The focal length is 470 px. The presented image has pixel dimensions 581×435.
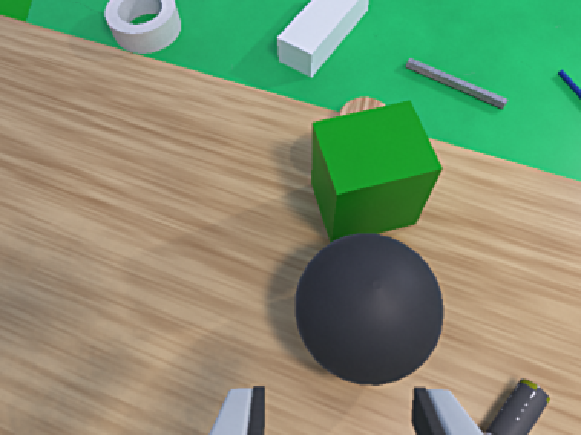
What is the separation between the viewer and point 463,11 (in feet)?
1.125

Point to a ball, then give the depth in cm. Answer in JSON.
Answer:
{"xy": [368, 310], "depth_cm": 18.7}

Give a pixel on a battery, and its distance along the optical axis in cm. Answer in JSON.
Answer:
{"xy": [517, 418], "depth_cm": 21.6}

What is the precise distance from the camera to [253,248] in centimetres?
26.9

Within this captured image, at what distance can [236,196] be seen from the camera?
0.283m

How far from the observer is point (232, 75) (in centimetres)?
32.4

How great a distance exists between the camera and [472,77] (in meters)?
0.317

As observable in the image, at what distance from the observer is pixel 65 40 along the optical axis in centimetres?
34.2

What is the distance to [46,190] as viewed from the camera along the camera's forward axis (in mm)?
289

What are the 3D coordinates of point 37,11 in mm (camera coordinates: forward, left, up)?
(357, 195, 160)

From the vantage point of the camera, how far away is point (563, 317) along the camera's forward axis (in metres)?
0.248

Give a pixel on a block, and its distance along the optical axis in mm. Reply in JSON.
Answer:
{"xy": [371, 170], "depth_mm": 216}

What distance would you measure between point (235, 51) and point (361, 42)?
9.1 centimetres

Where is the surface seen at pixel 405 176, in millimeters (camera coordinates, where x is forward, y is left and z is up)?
(214, -52, 19)
